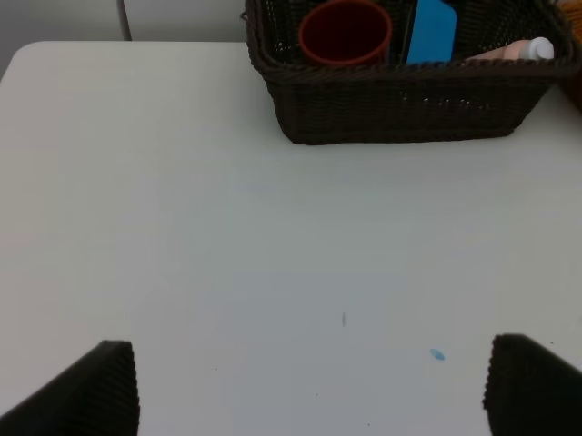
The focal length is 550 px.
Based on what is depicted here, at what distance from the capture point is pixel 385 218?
49.4 centimetres

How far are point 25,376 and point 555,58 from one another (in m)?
0.512

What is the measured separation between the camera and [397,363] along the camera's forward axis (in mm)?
406

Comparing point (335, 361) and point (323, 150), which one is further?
point (323, 150)

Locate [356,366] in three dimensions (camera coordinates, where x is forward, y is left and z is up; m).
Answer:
(0.403, -0.044, -0.106)

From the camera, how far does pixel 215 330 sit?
0.415m

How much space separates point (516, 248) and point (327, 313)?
18.0 centimetres

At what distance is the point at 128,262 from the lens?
451mm

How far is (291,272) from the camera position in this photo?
453 mm

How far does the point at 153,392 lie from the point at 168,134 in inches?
10.48

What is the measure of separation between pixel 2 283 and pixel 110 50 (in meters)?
0.316

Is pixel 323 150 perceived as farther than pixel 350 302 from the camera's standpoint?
Yes

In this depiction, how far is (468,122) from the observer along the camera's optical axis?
53.2cm

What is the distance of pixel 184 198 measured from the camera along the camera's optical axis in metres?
0.498

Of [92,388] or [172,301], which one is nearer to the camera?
[92,388]

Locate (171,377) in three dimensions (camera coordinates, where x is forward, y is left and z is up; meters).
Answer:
(0.390, 0.087, -0.110)

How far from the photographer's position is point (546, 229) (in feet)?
1.631
